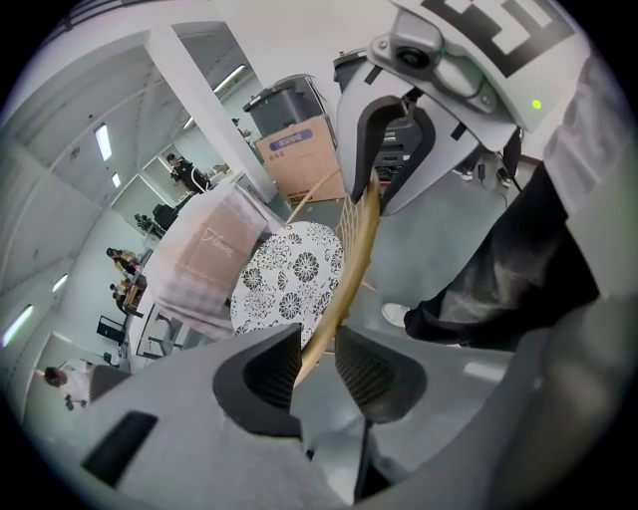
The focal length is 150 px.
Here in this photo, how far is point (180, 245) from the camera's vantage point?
19.74 inches

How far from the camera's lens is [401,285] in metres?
0.74

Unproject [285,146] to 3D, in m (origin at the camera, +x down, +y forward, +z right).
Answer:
(-0.836, 1.040, -0.267)

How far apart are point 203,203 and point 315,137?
0.86 m

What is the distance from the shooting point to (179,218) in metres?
0.77

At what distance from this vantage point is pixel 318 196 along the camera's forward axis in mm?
1372

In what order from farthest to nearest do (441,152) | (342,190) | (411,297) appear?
1. (342,190)
2. (411,297)
3. (441,152)

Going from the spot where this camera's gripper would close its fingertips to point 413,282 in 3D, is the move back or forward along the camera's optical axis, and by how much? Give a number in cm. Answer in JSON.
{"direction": "forward", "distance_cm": 61.7}

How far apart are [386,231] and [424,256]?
29.4 cm

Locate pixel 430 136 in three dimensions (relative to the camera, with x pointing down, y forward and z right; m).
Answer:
(-0.080, 0.075, 0.077)

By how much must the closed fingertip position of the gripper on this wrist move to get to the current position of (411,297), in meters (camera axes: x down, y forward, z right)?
(0.183, 0.582, 0.468)

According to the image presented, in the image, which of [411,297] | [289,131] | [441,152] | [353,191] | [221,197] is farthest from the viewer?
[289,131]

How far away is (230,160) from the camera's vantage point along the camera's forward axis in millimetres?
1323

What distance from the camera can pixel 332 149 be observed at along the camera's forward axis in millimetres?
984

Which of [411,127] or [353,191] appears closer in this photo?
[353,191]

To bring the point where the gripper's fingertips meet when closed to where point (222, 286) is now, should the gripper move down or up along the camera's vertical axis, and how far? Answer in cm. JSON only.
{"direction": "down", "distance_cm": 10.9}

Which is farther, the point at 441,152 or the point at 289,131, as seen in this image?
the point at 289,131

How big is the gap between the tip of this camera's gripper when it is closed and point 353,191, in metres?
0.11

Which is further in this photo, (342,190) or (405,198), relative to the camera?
(342,190)

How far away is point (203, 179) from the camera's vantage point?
111.8cm

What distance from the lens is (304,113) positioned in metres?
0.97

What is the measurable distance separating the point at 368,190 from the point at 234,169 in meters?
1.84

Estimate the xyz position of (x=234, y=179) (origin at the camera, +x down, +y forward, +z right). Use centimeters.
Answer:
(-76.0, 137.4, -88.7)

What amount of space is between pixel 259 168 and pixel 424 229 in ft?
5.64

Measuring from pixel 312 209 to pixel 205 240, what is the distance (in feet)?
3.25

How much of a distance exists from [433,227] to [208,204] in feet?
4.29

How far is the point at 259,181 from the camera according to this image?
157.0 cm
